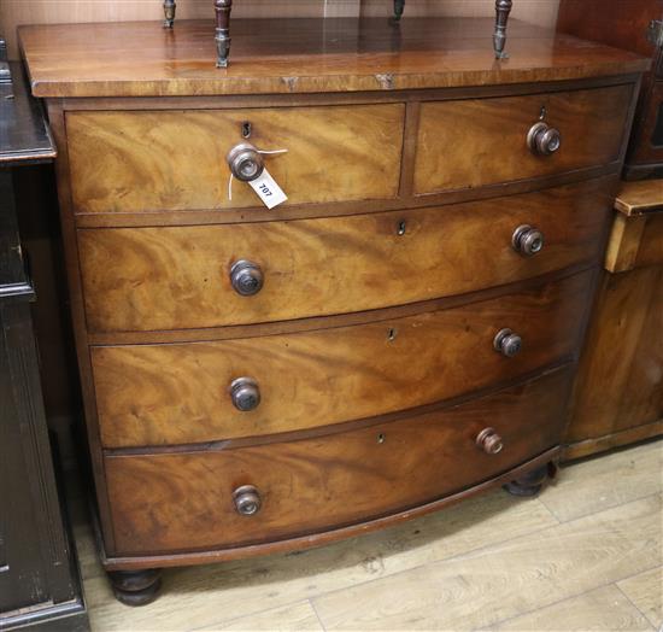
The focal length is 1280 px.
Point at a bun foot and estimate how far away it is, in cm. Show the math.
Pixel: (135, 585)
Edges: (112, 586), (160, 585)
Span in the image = √((160 - 112)² + (586 - 585)²) = 48 px
Actual span ≈ 9.7 cm
Distance from the camera = focal length × actual span / span in the image = 1280 × 9.7 / 48 = 258.7 cm
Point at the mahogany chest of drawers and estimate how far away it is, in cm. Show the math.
Pixel: (330, 275)
Edges: (89, 434), (629, 53)
Span in the image = √((629 - 89)² + (434 - 53)²) = 661 px
Actual span ≈ 120.4 cm
Distance from the camera = focal length × actual span / span in the image = 1280 × 120.4 / 661 = 233.1 cm
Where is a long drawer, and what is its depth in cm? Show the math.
Pixel: (328, 262)
Edges: (86, 291), (603, 226)
Span in the image = √((603 - 86)² + (291 - 226)²) = 521 px
Actual span ≈ 92.7 cm
Distance from the camera = focal length × actual span / span in the image = 1280 × 92.7 / 521 = 227.7 cm
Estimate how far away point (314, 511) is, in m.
2.541
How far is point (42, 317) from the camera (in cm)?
276.8
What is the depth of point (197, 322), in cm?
226.1
